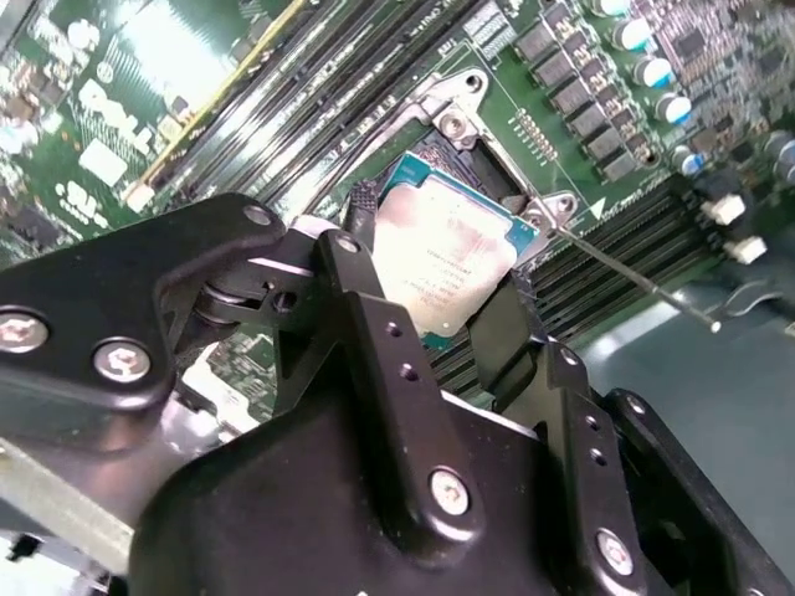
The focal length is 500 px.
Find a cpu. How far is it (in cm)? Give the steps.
Location: (440, 256)
Edges: (377, 196), (491, 293)
Size in pixels = sqrt((491 - 377)^2 + (293 - 196)^2) = 150 px
Actual size ≈ 4.5 cm
Distance from the camera = focal length * actual size / size in pixels = 500 * 4.5 / 150 = 15.0 cm
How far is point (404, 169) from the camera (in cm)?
13.4
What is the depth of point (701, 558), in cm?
8.4
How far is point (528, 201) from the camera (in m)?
0.18
